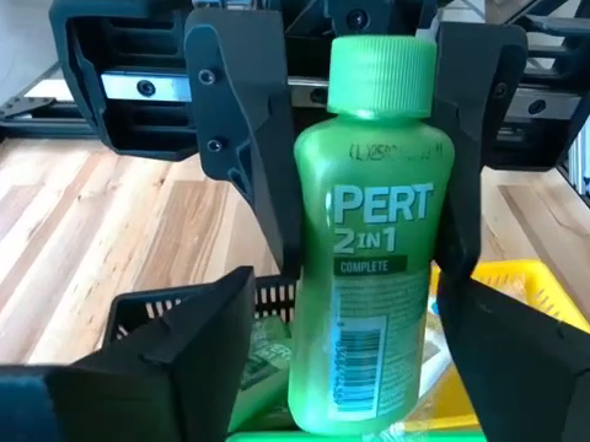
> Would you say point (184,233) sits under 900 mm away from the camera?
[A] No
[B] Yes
[B] Yes
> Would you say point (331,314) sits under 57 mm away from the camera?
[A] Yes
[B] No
[B] No
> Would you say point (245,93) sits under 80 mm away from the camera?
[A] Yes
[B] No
[B] No
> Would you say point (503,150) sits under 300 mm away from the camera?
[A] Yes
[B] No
[A] Yes
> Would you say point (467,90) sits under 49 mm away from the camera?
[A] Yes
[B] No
[B] No
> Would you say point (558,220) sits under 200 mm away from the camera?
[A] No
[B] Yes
[A] No
